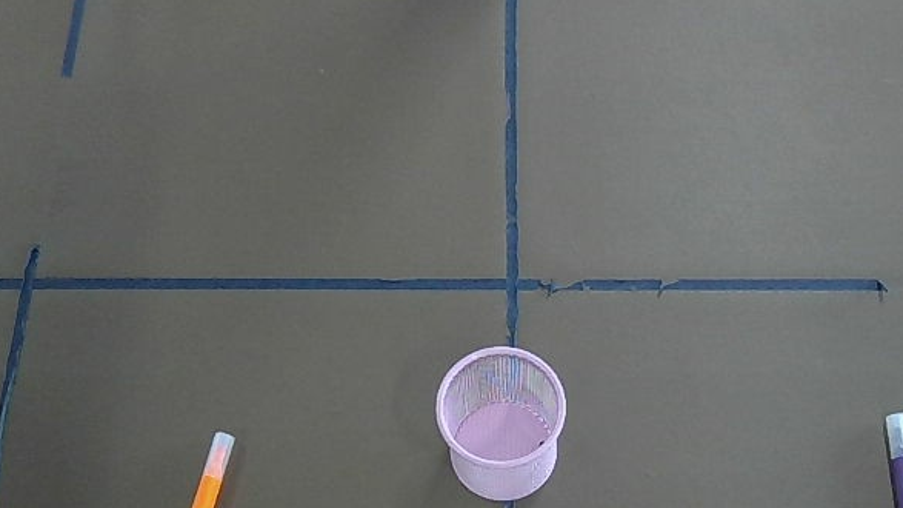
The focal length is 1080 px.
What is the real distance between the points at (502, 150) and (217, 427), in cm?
34.0
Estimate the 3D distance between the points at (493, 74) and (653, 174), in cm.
17.6
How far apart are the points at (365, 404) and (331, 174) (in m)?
0.217
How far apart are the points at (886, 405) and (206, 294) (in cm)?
56.3
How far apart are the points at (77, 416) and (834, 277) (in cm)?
62.7
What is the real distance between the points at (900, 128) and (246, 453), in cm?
63.0
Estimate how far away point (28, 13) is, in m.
0.990
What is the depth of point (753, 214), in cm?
92.7
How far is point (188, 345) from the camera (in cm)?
88.0
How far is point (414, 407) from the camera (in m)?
0.855
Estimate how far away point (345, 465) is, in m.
0.845
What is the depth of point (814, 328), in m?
0.889
